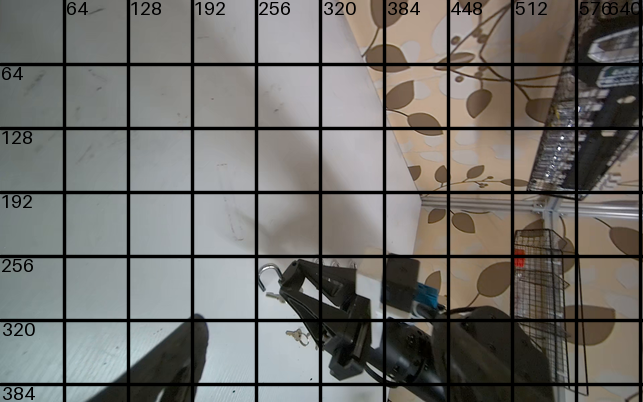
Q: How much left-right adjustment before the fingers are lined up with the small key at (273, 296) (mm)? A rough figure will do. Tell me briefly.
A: That's 67 mm to the left.
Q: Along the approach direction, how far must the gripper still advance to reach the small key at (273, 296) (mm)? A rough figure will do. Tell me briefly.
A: Around 173 mm forward.
